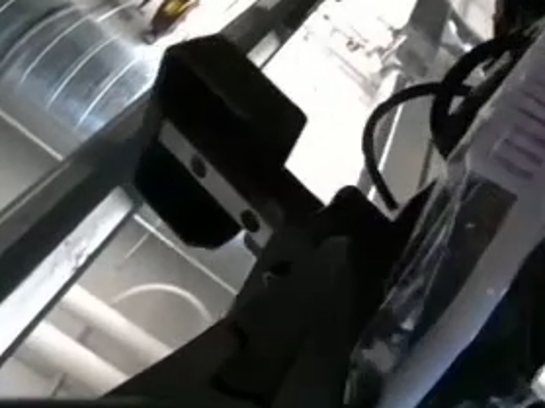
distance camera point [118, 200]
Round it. 1.88 metres.
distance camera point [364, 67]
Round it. 4.49 metres.
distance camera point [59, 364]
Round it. 2.24 metres.
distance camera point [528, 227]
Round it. 0.10 metres.
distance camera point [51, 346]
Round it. 2.26 metres.
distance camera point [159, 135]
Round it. 0.18 metres.
